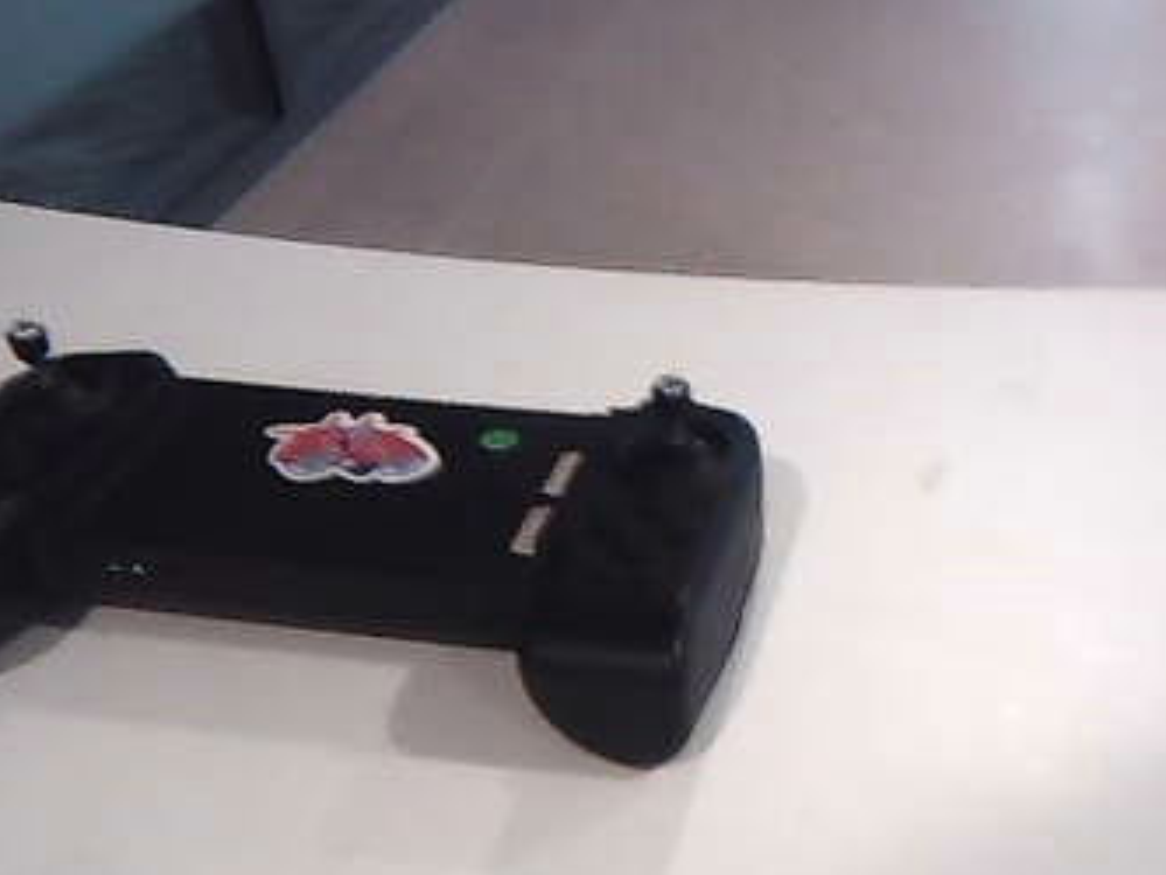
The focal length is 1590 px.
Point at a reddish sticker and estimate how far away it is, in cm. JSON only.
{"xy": [358, 449], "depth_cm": 42.4}
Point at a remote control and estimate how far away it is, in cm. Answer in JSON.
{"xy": [575, 544], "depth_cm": 37.3}
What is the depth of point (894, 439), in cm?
47.2
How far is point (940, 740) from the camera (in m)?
0.377
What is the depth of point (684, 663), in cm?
35.4
